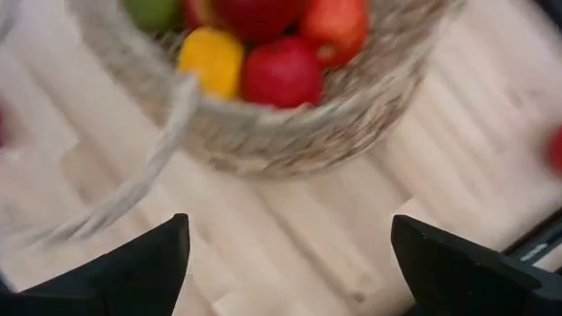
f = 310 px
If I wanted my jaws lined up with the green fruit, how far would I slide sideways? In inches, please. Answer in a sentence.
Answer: The arm's lateral step to align the jaws with the green fruit is 5 inches left.
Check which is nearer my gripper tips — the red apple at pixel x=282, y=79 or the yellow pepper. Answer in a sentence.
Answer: Checking the red apple at pixel x=282, y=79 against the yellow pepper, the one nearer my gripper is the red apple.
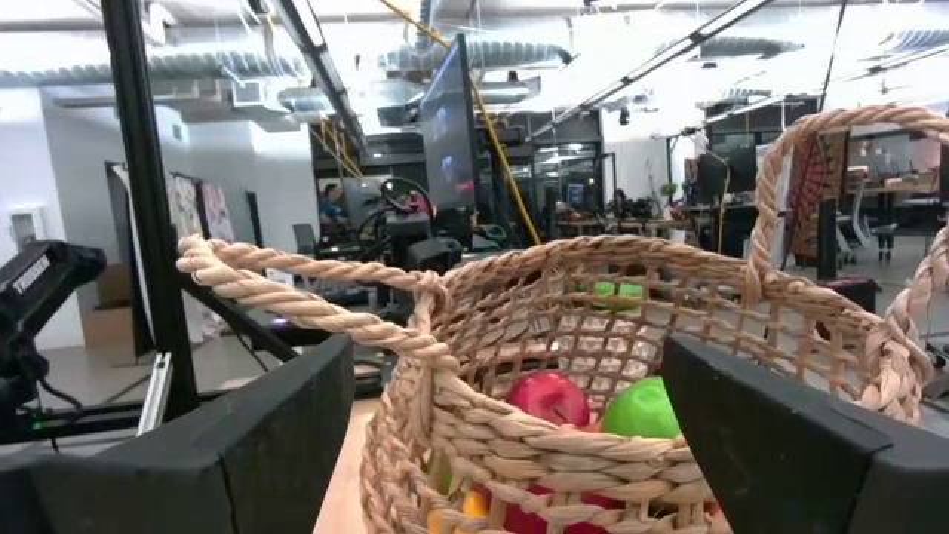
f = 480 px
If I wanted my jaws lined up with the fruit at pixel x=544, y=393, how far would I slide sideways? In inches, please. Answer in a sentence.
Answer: The arm's lateral step to align the jaws with the fruit at pixel x=544, y=393 is 2 inches right.
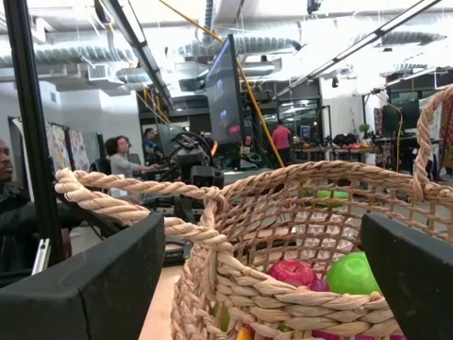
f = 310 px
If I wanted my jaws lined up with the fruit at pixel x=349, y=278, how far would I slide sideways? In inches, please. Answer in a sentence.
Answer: The arm's lateral step to align the jaws with the fruit at pixel x=349, y=278 is 4 inches right.
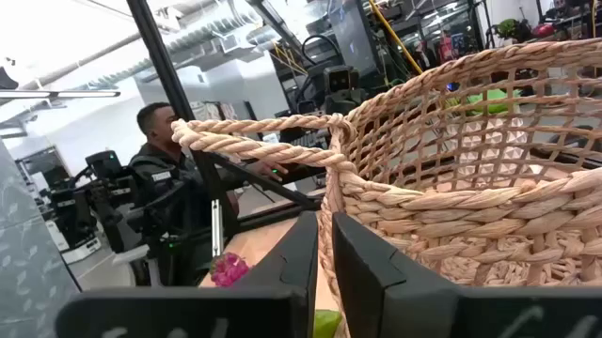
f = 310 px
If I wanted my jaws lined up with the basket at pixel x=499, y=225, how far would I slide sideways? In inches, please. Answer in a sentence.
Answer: The arm's lateral step to align the jaws with the basket at pixel x=499, y=225 is 3 inches right.
